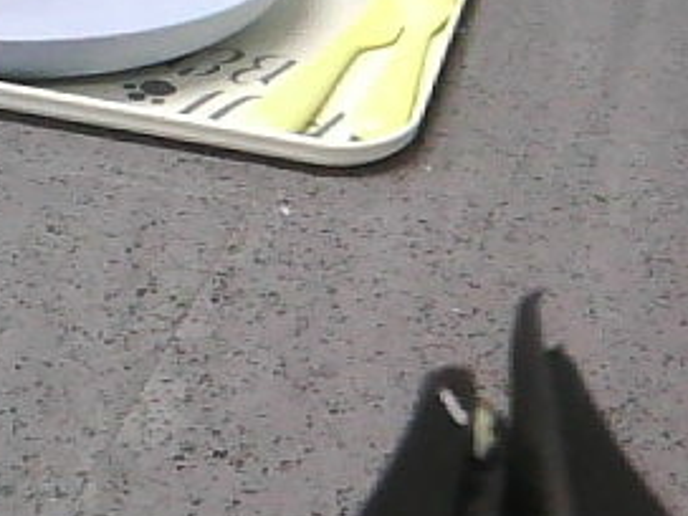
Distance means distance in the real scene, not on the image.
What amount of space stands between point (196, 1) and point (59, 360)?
0.246 metres

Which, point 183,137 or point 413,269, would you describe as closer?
point 413,269

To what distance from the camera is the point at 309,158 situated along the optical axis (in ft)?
1.492

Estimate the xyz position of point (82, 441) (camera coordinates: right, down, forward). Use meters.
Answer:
(-0.068, 0.047, 0.346)

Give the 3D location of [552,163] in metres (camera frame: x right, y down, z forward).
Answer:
(0.081, -0.036, 0.477)

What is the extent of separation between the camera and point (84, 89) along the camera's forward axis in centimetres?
48.8

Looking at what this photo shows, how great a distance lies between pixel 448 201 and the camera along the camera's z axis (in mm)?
450

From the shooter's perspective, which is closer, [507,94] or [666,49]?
[507,94]

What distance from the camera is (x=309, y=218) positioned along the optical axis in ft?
1.420

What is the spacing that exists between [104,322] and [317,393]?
0.226 feet

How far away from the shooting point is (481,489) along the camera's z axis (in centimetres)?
9.2

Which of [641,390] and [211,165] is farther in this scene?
[211,165]

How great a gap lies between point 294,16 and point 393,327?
0.222 metres

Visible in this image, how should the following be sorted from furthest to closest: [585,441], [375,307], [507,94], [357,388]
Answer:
1. [507,94]
2. [375,307]
3. [357,388]
4. [585,441]

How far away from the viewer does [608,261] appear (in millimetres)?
426

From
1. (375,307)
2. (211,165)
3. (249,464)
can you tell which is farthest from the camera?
(211,165)

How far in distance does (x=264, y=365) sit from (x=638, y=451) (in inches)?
4.33

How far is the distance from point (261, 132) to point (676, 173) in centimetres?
16.2

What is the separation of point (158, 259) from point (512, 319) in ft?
0.376

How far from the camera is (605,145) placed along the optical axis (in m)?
0.491

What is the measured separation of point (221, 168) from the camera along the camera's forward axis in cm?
45.6

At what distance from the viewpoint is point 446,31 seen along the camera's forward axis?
0.539 m

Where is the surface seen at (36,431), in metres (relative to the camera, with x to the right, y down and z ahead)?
(-0.080, 0.045, 0.348)
